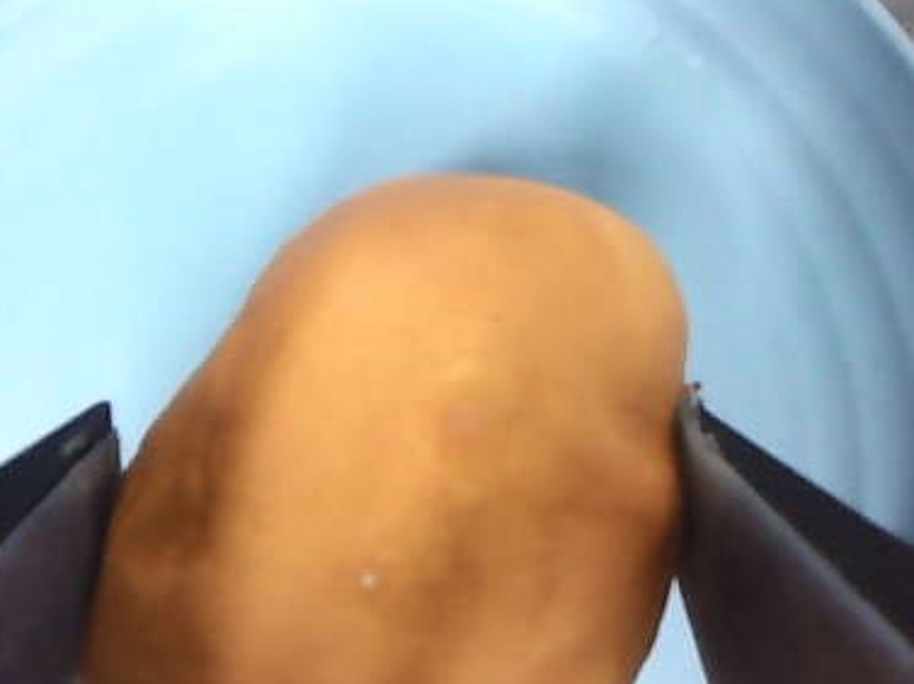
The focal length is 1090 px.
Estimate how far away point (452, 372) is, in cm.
10.2
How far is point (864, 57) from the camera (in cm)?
15.3
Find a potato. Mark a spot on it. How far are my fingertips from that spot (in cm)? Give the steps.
Where the fingertips would meet: at (389, 433), depth ≈ 13.4 cm
Potato: at (401, 498), depth ≈ 9.7 cm
Forward = object depth - fingertip depth = 9.7 - 13.4 = -3.7 cm
Right of the fingertips ≈ 0.1 cm
Down from the fingertips ≈ -0.1 cm
Straight-line distance = √(forward² + right² + down²) = √((-3.7)² + 0.1² + (-0.1)²) = 3.7 cm
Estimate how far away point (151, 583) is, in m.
0.103
